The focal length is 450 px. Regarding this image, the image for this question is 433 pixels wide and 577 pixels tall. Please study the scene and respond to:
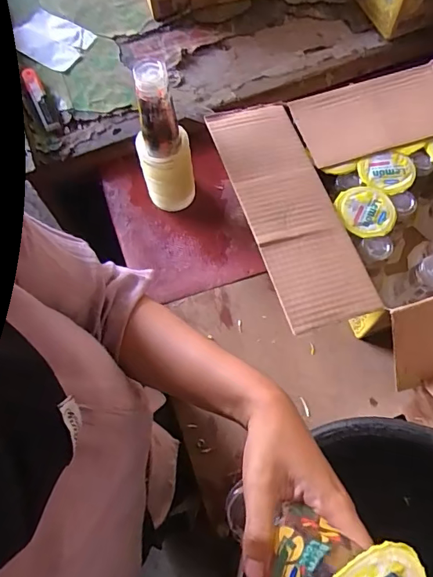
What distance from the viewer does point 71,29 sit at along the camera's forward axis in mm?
840

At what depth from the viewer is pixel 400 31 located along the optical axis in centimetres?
78.4

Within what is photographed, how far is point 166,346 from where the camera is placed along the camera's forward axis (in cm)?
35.2

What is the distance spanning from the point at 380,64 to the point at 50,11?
2.068 feet

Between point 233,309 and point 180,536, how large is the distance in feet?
2.429

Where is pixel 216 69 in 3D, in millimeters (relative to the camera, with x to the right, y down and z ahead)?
(1, -391, 802)

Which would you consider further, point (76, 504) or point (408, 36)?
point (408, 36)

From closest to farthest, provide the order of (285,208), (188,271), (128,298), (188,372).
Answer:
1. (188,372)
2. (128,298)
3. (285,208)
4. (188,271)

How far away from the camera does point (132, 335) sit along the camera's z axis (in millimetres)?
364

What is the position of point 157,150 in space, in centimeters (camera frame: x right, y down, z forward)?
(-8.0, -18.6, 60.3)

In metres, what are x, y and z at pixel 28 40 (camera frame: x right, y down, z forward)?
(-0.349, -0.458, 0.829)

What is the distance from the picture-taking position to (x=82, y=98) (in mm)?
782

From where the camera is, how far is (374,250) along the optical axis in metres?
0.561

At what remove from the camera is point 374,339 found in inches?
25.90

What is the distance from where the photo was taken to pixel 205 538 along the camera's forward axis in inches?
42.99

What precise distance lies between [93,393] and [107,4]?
843mm

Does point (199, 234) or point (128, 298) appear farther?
point (199, 234)

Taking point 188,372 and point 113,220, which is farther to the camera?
point 113,220

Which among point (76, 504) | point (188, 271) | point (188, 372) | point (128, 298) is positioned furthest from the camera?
point (188, 271)

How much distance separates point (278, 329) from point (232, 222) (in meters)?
0.191

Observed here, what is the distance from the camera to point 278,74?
2.550ft

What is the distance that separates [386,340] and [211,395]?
16.15 inches

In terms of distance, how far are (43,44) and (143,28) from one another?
18.7 centimetres
